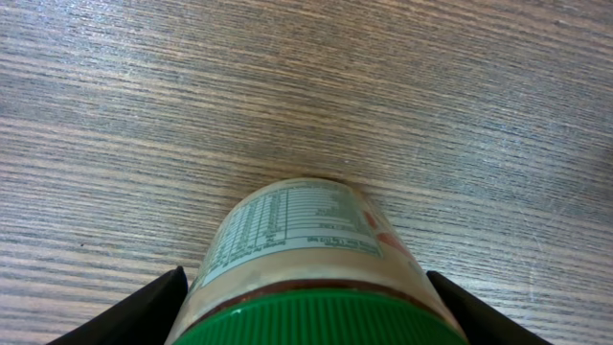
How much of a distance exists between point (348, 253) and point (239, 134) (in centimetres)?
5.8

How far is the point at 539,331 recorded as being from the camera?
134 millimetres

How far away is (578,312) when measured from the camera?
0.433ft

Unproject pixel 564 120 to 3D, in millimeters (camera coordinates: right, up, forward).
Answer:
(91, 18, 107)

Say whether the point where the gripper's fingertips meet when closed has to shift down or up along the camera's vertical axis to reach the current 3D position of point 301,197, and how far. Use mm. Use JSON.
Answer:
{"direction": "up", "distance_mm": 27}

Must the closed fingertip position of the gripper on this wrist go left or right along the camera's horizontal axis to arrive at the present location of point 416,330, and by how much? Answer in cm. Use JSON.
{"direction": "right", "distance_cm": 1.9}

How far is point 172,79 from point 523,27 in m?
0.11

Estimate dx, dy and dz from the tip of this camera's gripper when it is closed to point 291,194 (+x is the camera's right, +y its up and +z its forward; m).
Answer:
(-0.003, 0.028, 0.001)

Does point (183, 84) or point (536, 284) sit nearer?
point (183, 84)

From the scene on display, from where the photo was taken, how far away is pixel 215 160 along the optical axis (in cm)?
10.7

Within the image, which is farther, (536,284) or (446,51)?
(536,284)

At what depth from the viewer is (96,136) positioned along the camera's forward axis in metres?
0.10

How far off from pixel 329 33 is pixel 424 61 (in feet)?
0.11

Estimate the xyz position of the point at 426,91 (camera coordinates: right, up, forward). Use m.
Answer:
(0.041, 0.026, 0.102)

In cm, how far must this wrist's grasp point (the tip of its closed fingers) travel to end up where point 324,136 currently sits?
4.9

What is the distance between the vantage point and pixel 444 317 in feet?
0.20

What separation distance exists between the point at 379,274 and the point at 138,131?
0.289 feet

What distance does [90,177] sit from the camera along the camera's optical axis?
107 millimetres

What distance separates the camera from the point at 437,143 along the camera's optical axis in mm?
108

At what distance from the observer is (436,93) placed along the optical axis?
10.2 cm

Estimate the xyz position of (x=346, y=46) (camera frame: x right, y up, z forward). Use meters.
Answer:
(0.013, 0.039, 0.097)

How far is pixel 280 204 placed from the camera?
89mm

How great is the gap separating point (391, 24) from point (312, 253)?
2.93 inches

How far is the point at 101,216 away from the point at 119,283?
0.03 meters

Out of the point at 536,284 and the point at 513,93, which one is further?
the point at 536,284
